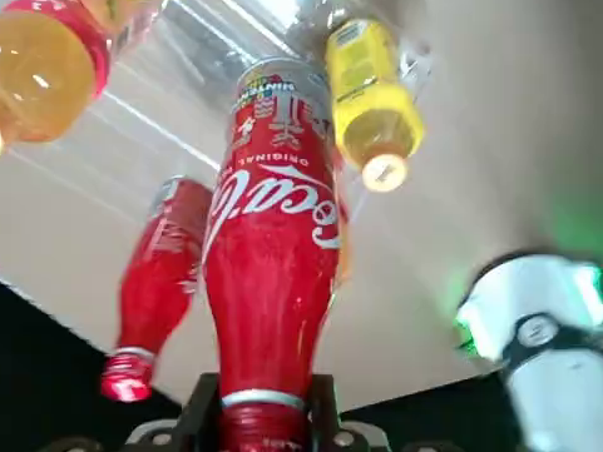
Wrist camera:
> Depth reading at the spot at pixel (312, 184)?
17.9 centimeters
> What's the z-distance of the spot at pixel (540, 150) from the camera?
55.4 centimeters
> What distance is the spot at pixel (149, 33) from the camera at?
48.2 centimeters
